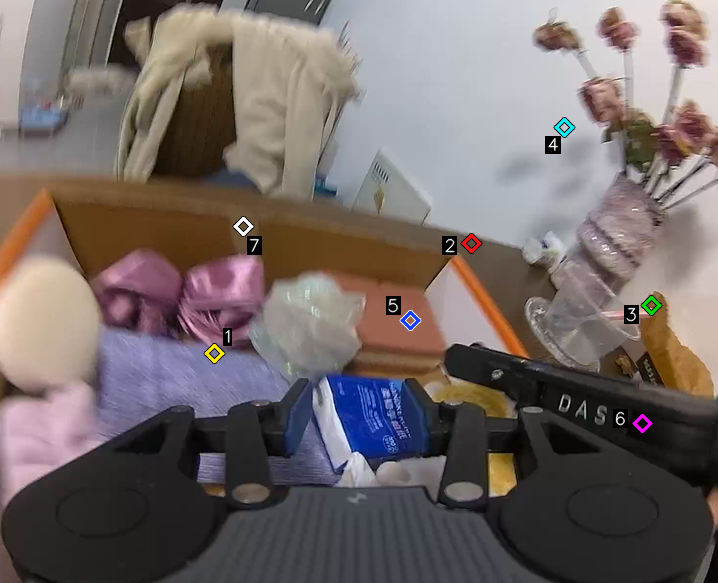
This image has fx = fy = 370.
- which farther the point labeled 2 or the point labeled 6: point labeled 2
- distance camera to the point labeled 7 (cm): 23.8
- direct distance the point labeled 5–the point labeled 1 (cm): 15.6
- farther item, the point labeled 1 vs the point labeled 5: point labeled 5
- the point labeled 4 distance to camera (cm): 66.1
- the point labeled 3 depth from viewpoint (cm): 40.0
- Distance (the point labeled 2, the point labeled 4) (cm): 42.3
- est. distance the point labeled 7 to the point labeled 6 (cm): 24.6
